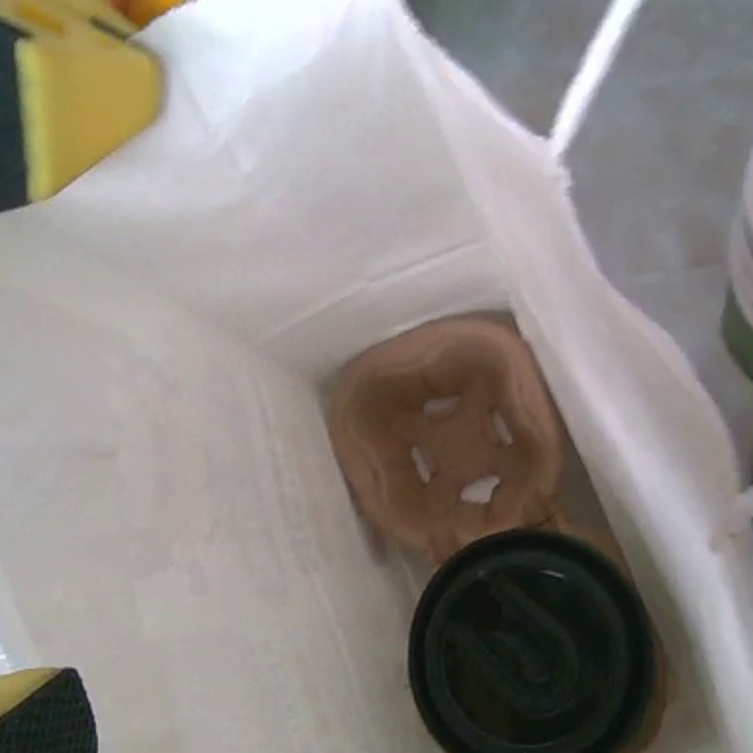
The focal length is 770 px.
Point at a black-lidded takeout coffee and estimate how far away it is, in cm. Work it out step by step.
Location: (530, 657)
Edge pixels: (408, 659), (653, 659)
Apparent size = 653 - 408 = 245 px
Actual size: about 8.5 cm
Depth = focal length * actual size / apparent size = 770 * 8.5 / 245 = 26.7 cm
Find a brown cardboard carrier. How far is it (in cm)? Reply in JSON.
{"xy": [442, 428], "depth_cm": 40.7}
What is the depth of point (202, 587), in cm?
23.3
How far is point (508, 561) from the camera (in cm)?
27.4
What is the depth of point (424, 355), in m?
0.379
